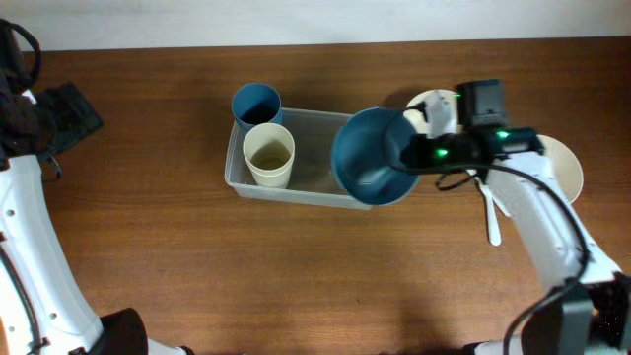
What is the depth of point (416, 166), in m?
0.722
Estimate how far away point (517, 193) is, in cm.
52.0
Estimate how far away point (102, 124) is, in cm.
56.9
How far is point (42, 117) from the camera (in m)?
0.443
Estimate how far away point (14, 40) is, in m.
0.441
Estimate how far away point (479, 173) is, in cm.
59.1
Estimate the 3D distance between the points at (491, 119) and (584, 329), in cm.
30.0
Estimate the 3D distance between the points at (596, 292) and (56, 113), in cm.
62.3
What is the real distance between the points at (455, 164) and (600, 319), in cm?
28.8
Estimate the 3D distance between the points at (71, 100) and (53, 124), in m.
0.072
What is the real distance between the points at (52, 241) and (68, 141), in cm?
17.8
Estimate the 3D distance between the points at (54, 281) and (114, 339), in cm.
8.0
